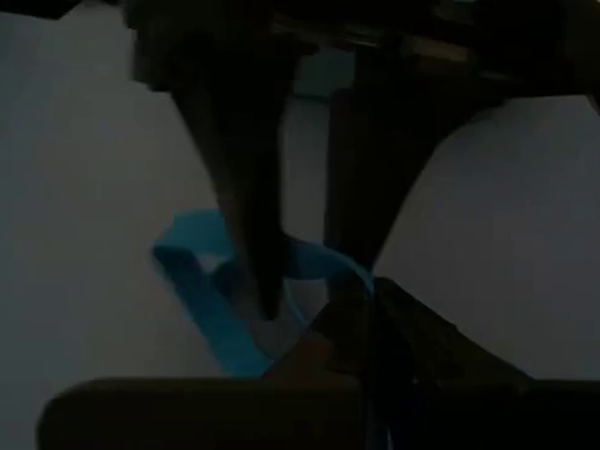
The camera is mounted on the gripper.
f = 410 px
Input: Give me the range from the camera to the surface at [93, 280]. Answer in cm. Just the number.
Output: 21.6
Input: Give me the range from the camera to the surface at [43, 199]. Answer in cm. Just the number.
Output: 25.0
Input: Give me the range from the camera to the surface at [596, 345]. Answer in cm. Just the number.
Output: 16.9
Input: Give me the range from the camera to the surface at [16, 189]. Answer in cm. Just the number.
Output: 25.7
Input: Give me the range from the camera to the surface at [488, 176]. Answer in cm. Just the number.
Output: 22.7
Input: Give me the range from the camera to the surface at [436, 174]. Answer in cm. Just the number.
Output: 23.2
